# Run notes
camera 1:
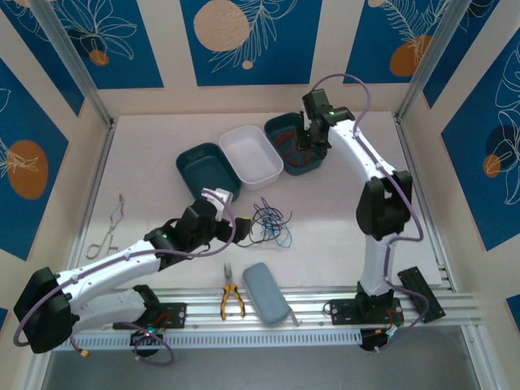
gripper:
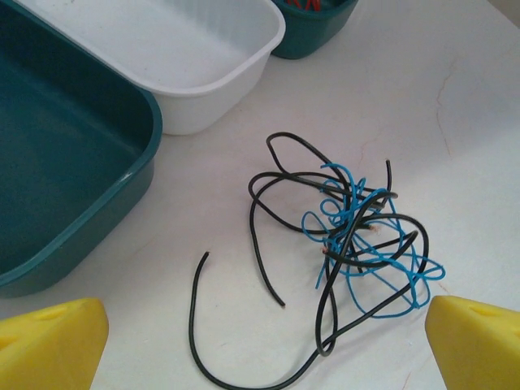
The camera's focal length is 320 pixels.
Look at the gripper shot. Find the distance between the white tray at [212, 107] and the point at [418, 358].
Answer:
Approximately 245 mm.
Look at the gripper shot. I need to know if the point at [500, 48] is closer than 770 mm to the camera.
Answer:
Yes.
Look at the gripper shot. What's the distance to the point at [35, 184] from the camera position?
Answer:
Approximately 232 mm.
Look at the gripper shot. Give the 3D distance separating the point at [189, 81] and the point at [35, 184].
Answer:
Approximately 160 mm.
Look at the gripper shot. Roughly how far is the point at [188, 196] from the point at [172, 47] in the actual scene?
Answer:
Approximately 170 mm.
